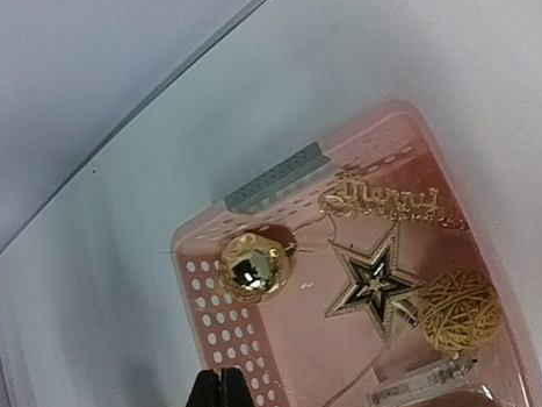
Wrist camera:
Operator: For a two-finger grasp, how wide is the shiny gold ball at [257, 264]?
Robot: ~5.4 cm
